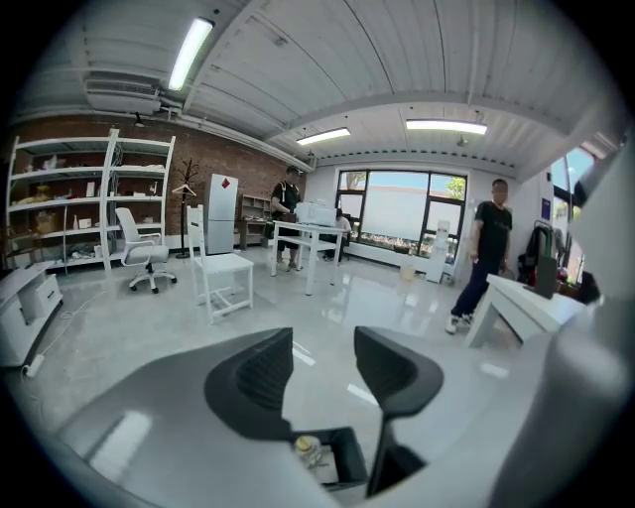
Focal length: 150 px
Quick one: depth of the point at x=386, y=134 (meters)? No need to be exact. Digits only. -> 2.5
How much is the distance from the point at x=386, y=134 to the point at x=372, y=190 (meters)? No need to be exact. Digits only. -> 1.6
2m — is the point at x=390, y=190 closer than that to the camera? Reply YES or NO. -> NO
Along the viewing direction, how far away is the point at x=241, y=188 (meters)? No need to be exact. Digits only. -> 3.1
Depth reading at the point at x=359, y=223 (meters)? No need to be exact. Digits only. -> 4.2
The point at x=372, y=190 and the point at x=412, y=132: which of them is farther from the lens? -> point at x=372, y=190
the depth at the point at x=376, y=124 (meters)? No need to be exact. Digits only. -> 2.2
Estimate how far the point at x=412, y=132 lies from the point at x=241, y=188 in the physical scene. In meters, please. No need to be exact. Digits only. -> 3.8
